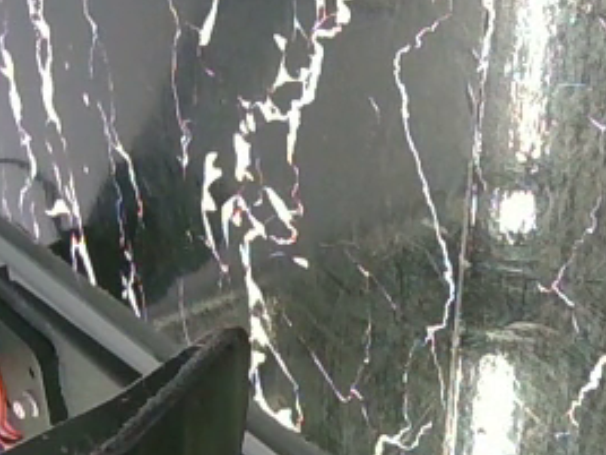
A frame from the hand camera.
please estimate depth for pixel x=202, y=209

About 29.1 cm.

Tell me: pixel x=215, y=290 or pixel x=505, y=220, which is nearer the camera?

Pixel x=505, y=220.

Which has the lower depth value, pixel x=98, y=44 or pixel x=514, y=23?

Pixel x=514, y=23.

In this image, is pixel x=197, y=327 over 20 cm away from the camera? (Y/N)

Y.

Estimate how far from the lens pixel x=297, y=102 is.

About 23.6 cm.

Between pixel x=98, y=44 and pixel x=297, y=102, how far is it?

About 10.6 cm.

